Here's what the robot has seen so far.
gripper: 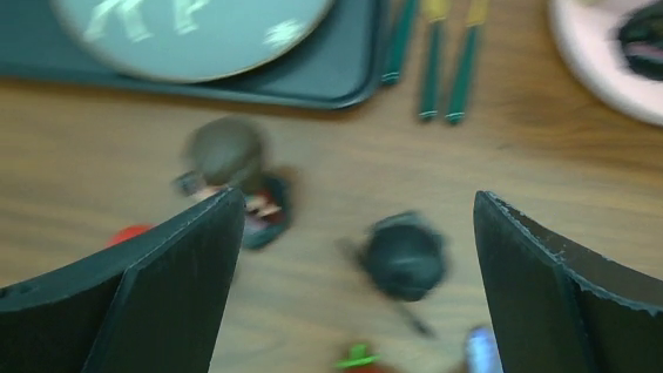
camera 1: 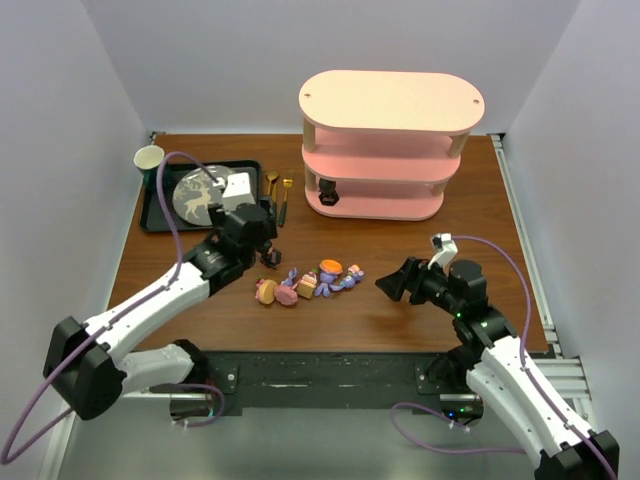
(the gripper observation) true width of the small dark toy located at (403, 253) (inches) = 2
